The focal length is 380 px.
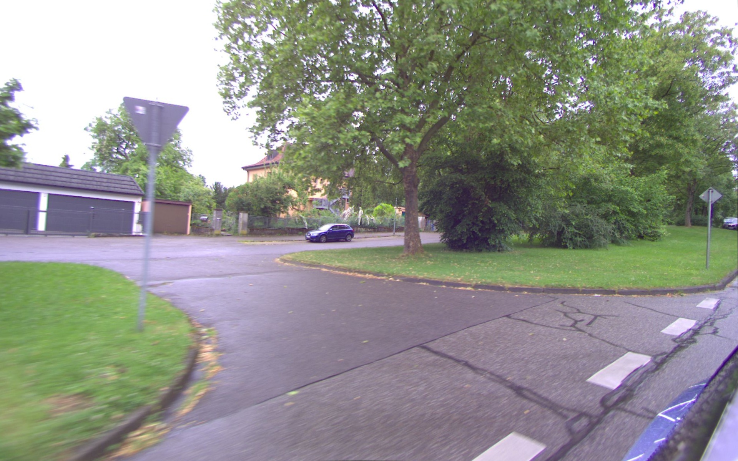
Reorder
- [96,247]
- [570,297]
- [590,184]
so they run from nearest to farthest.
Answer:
[570,297], [96,247], [590,184]

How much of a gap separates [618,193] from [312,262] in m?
20.4

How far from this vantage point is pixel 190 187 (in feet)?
107

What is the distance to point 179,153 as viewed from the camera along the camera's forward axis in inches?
2153

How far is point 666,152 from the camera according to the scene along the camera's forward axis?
29.2 metres

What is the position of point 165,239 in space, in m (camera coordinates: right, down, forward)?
(-13.14, 0.86, 25.19)

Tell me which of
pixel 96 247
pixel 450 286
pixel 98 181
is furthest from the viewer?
pixel 98 181

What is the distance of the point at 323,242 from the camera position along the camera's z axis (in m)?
29.5

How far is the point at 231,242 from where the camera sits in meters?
25.6

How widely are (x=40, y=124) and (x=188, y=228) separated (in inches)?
734

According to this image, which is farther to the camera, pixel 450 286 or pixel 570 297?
pixel 450 286

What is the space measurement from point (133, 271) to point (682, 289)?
1513 cm

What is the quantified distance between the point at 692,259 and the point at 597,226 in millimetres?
6086

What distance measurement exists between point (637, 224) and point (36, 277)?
1212 inches

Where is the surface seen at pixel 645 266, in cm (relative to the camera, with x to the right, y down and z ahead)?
(910, 126, 1234)

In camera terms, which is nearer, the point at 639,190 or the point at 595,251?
the point at 595,251

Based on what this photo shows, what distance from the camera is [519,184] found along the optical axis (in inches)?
663

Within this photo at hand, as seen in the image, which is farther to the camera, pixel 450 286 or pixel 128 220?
pixel 128 220

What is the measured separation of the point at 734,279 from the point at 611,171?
1834 centimetres

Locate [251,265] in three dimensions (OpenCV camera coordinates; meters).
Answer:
(-4.38, 1.48, 14.91)

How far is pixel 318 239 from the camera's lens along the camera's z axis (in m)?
29.4

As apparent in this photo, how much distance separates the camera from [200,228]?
29538 mm

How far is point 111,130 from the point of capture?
47369mm
